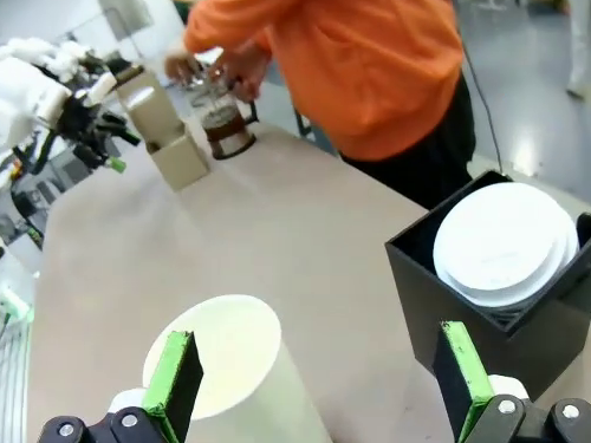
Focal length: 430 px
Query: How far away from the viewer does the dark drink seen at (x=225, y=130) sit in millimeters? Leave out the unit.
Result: 832
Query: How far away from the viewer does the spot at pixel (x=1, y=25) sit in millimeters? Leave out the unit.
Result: 4786
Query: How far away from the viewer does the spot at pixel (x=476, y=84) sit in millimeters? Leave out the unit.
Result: 2736
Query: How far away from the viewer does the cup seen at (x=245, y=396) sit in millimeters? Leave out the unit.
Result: 204
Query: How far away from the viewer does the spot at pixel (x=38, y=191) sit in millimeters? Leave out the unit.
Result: 2347
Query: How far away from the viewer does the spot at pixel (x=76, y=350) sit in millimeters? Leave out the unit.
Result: 546
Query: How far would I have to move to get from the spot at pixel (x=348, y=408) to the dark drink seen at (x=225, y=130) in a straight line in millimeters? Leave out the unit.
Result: 619
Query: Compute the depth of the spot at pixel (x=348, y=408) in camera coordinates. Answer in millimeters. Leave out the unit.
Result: 351
